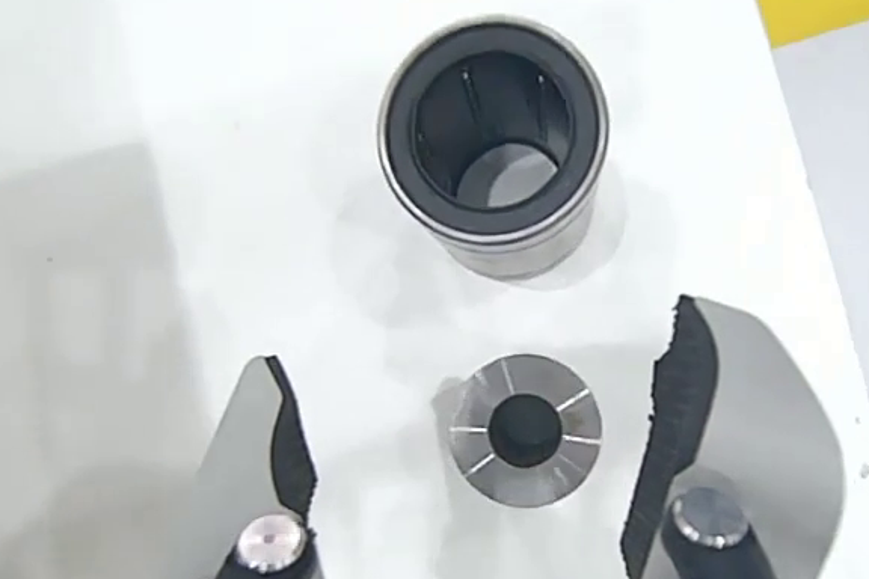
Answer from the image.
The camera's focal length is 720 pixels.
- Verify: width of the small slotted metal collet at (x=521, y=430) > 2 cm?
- Yes
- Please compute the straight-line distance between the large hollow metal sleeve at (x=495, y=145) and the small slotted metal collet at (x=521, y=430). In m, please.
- Estimated: 0.090 m.
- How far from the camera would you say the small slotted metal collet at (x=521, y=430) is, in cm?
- 17.5 cm or so.
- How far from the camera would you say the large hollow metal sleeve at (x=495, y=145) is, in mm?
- 213 mm.
